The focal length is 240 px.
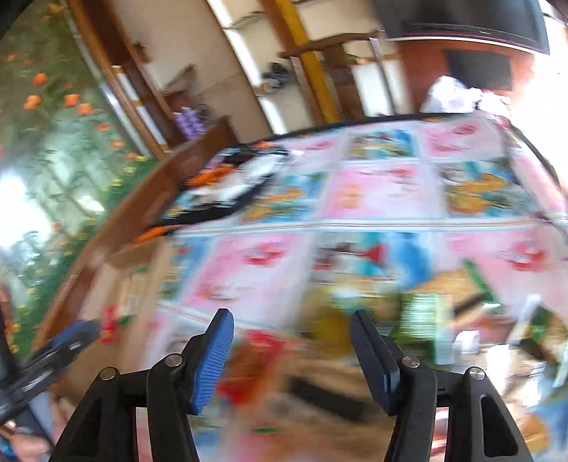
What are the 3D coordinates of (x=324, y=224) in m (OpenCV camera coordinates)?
(0.050, -0.008, 0.292)

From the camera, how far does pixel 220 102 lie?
1573mm

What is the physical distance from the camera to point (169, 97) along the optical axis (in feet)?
4.392

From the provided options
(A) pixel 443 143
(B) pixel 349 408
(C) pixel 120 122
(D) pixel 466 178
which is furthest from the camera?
(C) pixel 120 122

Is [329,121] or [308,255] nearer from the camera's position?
[308,255]

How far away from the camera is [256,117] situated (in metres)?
1.597

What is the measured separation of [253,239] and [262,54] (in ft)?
4.704

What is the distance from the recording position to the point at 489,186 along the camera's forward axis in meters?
0.219

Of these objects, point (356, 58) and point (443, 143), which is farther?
point (356, 58)

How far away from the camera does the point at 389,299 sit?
0.622 feet

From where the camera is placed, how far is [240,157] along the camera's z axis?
46.6cm

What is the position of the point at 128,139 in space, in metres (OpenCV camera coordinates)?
(-0.937, -0.573, 1.145)

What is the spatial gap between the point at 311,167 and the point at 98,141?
129.4 cm

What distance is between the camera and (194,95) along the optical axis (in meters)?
1.543

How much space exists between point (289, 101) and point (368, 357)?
1.580 m

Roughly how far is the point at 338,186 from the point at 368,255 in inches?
5.48

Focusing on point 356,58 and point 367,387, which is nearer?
point 367,387

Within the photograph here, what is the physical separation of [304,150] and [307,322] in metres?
0.375

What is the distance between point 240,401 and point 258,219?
25.3 centimetres

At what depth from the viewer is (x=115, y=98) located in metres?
1.007

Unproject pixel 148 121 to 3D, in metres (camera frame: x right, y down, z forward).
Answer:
(-0.864, -0.716, 1.239)

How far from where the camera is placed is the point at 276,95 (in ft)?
4.425

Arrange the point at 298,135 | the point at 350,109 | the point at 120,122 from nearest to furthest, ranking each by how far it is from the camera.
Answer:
the point at 298,135 < the point at 350,109 < the point at 120,122
